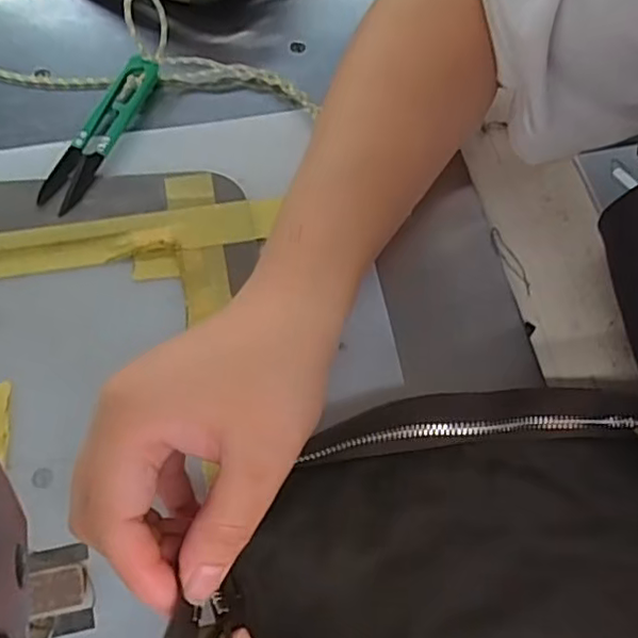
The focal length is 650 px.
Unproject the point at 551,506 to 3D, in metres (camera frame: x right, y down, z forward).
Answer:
(0.102, 0.083, 0.281)

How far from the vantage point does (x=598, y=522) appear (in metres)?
0.280

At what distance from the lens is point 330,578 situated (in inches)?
9.80

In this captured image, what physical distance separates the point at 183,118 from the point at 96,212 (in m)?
0.078

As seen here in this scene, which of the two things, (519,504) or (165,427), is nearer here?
(165,427)

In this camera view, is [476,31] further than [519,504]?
Yes

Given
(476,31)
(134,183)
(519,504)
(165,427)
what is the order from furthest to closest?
(134,183)
(476,31)
(519,504)
(165,427)

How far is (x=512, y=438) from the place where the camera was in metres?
0.290

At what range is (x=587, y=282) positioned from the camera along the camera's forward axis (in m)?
0.348

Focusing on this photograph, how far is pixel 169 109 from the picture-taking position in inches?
14.66

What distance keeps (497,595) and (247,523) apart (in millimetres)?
120

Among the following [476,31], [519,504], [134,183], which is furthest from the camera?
[134,183]

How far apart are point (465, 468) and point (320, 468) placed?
0.215 ft

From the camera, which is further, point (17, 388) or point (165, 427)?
point (17, 388)

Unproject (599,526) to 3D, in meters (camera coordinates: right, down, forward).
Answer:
(0.123, 0.091, 0.279)

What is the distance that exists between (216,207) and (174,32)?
0.155 m

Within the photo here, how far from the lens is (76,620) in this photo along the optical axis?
0.839 ft

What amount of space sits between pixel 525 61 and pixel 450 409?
0.555ft

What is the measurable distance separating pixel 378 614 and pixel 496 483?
7.6cm

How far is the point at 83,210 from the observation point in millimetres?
334

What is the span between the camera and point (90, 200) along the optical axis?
0.337 meters

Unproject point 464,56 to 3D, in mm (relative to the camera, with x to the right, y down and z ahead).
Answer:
(69, -124, 310)

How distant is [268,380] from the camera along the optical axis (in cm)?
22.1
